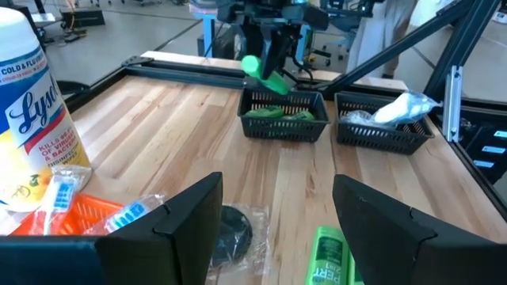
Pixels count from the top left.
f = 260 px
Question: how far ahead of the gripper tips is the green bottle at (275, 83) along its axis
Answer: I'd say 31.2 cm.

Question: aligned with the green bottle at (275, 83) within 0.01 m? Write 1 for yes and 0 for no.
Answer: 0

